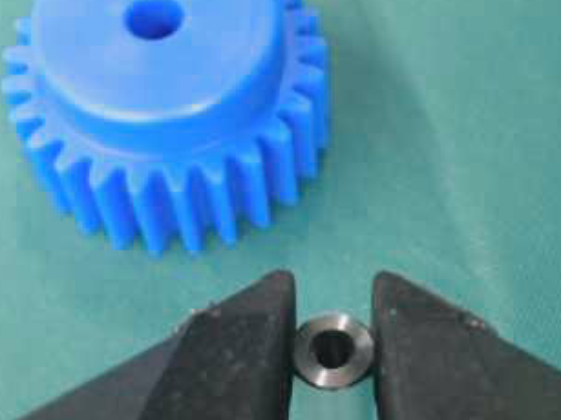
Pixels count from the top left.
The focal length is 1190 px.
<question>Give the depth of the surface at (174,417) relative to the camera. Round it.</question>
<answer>0.10 m from the camera.</answer>
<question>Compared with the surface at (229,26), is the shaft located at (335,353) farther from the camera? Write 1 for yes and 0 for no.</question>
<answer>0</answer>
